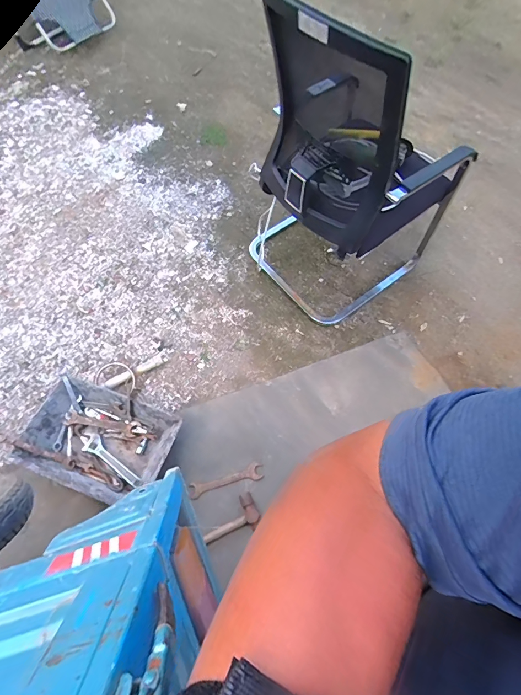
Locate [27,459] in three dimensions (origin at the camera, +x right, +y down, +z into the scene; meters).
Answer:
(-0.737, 0.352, 1.157)

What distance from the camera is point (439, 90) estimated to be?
1676mm

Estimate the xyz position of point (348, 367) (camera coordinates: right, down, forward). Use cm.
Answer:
(32.7, 7.4, 137.1)

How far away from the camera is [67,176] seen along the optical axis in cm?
179.3

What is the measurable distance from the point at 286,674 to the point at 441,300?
5.092ft

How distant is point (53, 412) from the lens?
1.240 meters

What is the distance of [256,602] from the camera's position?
6.25 inches

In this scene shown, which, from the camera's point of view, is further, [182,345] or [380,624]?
[182,345]

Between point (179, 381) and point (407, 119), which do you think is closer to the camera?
point (179, 381)

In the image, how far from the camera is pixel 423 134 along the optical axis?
6.324 ft

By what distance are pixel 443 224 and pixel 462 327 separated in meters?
0.426

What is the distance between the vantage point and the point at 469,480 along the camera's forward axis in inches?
6.09

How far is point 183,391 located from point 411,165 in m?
1.105

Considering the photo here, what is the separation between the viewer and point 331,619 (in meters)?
0.150

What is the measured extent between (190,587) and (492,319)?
142.8cm

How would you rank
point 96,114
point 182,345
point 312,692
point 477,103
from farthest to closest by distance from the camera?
point 96,114 > point 477,103 > point 182,345 > point 312,692

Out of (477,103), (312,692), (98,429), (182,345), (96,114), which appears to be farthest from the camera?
(96,114)

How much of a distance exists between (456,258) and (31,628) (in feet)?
5.423

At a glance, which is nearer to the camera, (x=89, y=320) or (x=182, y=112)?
(x=89, y=320)

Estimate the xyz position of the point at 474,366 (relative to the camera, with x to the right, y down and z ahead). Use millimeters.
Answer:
(786, 69, 1349)

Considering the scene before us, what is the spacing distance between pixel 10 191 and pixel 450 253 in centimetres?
205.2

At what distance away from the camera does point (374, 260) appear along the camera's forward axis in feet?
4.997

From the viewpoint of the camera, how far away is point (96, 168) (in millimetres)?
1818
